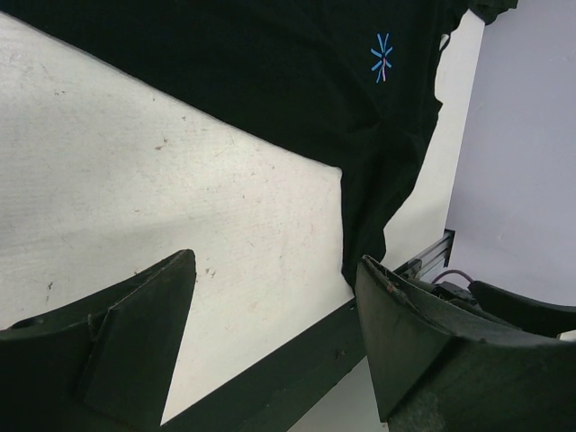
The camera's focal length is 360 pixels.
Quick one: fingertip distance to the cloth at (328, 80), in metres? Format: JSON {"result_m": 0.225}
